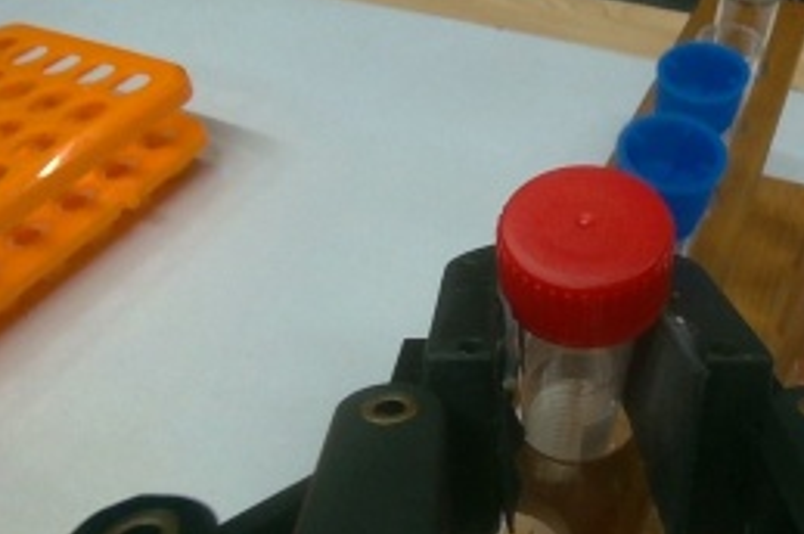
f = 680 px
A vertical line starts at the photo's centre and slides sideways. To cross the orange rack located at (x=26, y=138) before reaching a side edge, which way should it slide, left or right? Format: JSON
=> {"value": "left"}
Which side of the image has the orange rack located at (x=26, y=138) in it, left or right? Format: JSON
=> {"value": "left"}
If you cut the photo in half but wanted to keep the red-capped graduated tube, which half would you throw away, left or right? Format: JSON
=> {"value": "left"}
